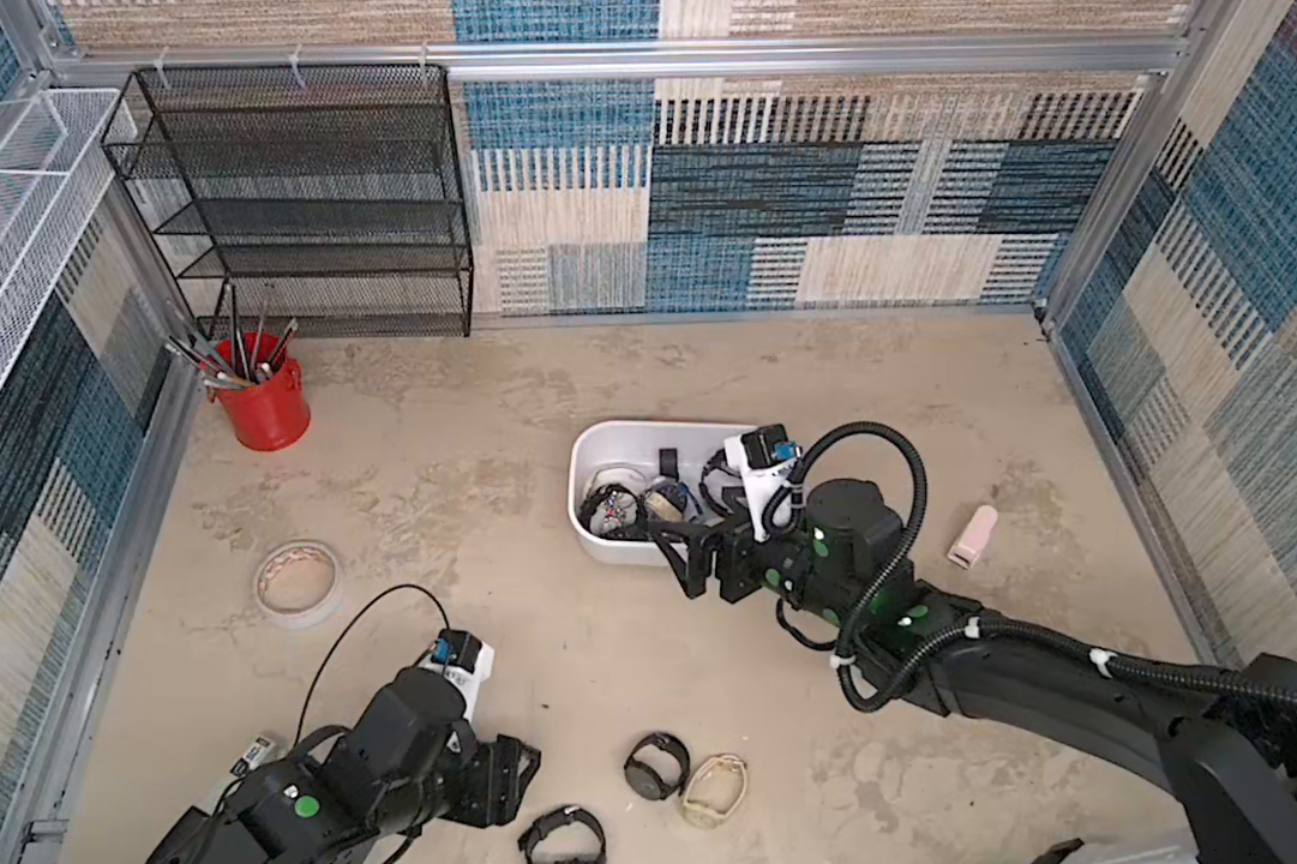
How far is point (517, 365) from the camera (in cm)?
119.2
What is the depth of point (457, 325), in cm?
109.1
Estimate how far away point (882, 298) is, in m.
1.269
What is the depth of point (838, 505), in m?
0.680
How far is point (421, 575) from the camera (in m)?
0.999
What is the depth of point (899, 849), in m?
0.824
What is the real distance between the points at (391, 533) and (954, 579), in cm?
62.3
